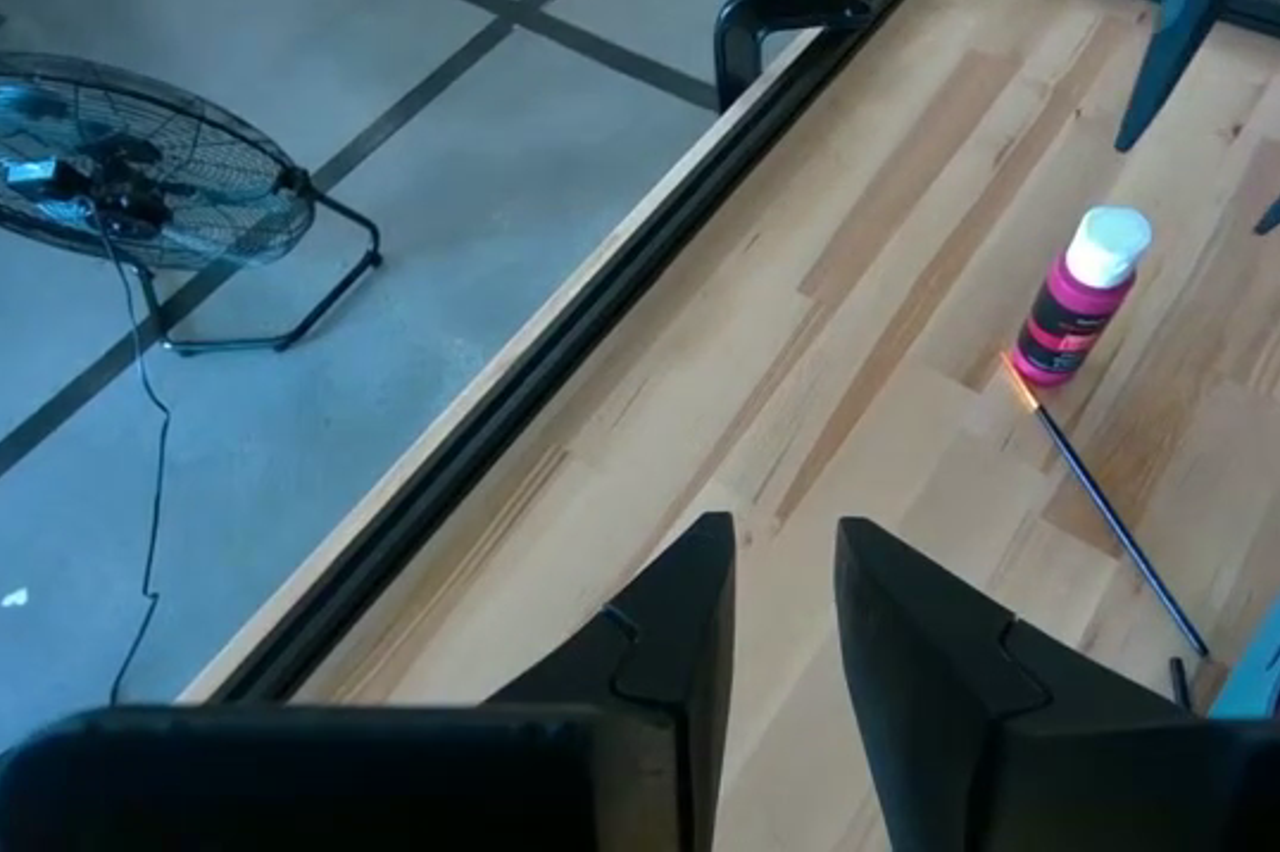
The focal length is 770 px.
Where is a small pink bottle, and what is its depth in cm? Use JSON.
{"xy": [1090, 279], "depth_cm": 31.5}
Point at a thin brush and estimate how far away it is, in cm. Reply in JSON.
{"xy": [1028, 398], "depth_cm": 38.0}
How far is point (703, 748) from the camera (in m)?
0.07
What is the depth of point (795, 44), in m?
0.49
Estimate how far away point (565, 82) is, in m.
1.81
